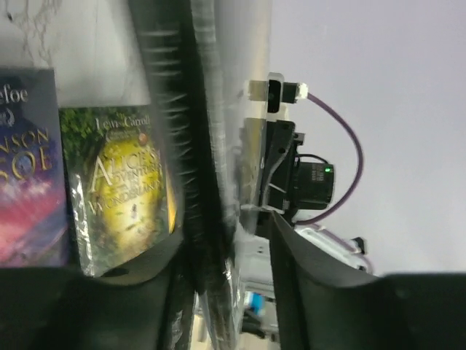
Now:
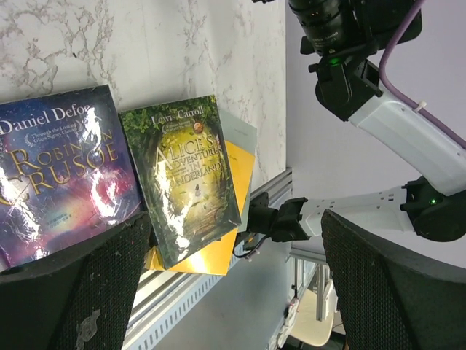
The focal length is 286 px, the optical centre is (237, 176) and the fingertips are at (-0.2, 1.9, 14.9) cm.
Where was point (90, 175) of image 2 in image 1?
[13, 188]
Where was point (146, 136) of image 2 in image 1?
[87, 142]
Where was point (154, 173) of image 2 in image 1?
[91, 188]
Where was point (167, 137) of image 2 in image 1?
[110, 146]
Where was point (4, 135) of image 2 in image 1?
out of view
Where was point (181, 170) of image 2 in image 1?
[120, 187]
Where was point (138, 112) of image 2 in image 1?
[82, 111]
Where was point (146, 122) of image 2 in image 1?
[89, 125]
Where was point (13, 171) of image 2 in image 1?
out of view
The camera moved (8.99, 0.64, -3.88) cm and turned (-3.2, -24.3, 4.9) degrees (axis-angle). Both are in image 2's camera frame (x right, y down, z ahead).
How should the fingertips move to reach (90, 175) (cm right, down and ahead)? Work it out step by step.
In image 1: (13, 188)
Lens distortion: small
With the camera's turn undone = (13, 188) rotated by (3.2, 24.3, -4.9) degrees = (168, 182)
Shift in x = 168 − 90 = 78 px
Pixels from centre = 168 − 237 = -69 px
Depth = (focal length × move right − pixels from centre × move ahead) / shift = (286 × 8.99 − (-69) × (-3.88)) / 78 = (2571.14 − 267.72) / 78 = 2303.42 / 78 = 29.5 cm
Right of the camera = (x − centre x) × depth / focal length = (90 − 237) × 29.5 / 286 = -15.2 cm
Down from the camera = (y − centre y) × depth / focal length = (175 − 176) × 29.5 / 286 = -0.1 cm
From the fingertips = (right, down, depth) − fingertips = (-15.2, -0.1, 29.5) − (-0.2, 1.9, 14.9) = (-15.0, -2.0, 14.6) cm
Between the fingers? no
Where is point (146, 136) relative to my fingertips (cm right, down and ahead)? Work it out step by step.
In image 1: (87, 142)
Lens distortion: small
With the camera's turn undone = (87, 142) rotated by (3.2, 24.3, -4.9) degrees = (217, 137)
Shift in x = 217 − 146 = 71 px
Pixels from centre = 217 − 237 = -20 px
Depth = (focal length × move right − pixels from centre × move ahead) / shift = (286 × 8.99 − (-20) × (-3.88)) / 71 = (2571.14 − 77.6) / 71 = 2493.54 / 71 = 35.1 cm
Right of the camera = (x − centre x) × depth / focal length = (146 − 237) × 35.1 / 286 = -11.2 cm
Down from the camera = (y − centre y) × depth / focal length = (136 − 176) × 35.1 / 286 = -4.9 cm
From the fingertips = (right, down, depth) − fingertips = (-11.2, -4.9, 35.1) − (-0.2, 1.9, 14.9) = (-11.0, -6.8, 20.2) cm
Between the fingers? no
